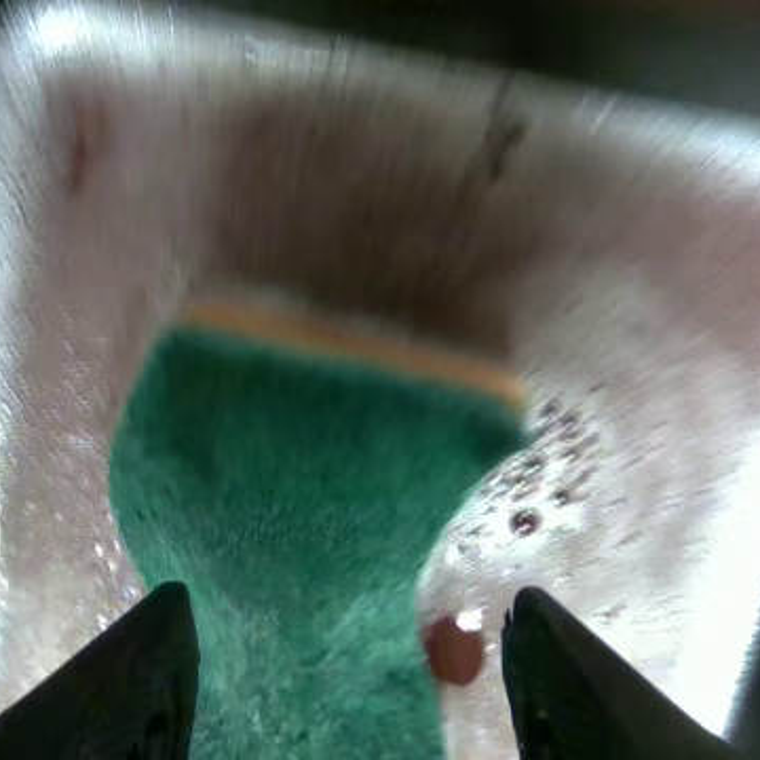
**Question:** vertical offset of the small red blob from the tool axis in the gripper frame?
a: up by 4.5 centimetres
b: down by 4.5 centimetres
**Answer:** b

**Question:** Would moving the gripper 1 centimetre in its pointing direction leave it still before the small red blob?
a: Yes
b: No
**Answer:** a

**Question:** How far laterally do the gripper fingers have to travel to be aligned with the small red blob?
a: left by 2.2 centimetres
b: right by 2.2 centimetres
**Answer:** b

